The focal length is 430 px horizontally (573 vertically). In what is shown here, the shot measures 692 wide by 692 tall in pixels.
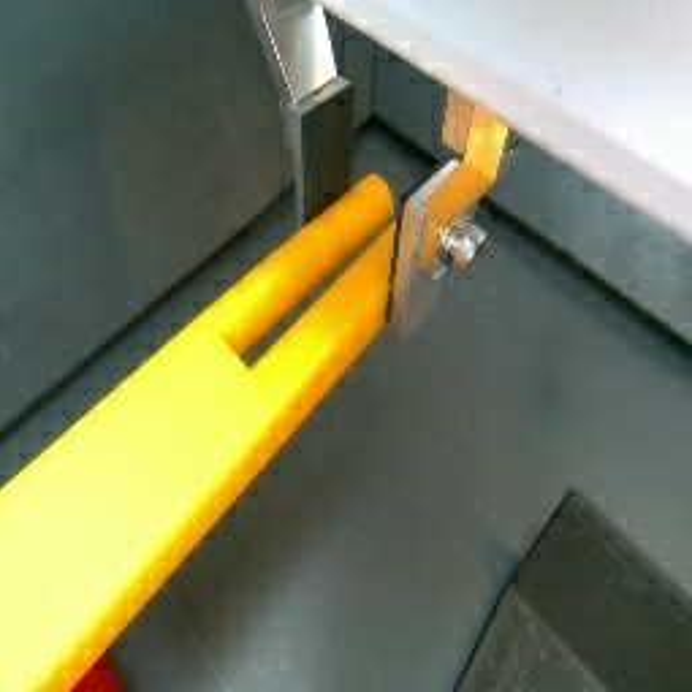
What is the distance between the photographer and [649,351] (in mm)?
242

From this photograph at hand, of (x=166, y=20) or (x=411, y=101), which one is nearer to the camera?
(x=166, y=20)

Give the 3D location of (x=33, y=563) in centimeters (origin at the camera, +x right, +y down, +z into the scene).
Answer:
(-6.5, 3.4, 8.6)

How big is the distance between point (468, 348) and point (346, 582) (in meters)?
0.116

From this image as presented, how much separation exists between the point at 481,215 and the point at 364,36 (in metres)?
0.130

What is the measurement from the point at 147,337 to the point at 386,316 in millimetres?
155

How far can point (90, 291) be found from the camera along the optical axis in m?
0.219

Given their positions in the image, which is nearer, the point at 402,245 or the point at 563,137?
the point at 563,137

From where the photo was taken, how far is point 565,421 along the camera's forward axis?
221mm

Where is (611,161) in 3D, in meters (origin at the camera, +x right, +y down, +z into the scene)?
(0.039, -0.020, 0.062)

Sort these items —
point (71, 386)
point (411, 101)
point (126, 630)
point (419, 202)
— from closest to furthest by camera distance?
point (419, 202)
point (126, 630)
point (71, 386)
point (411, 101)

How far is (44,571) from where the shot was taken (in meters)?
0.086

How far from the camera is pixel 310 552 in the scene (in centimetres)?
18.9

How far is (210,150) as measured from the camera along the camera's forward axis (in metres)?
0.249

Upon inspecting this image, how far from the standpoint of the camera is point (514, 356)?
9.36 inches

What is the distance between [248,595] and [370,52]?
0.281 m

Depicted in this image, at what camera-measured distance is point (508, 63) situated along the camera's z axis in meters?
0.068
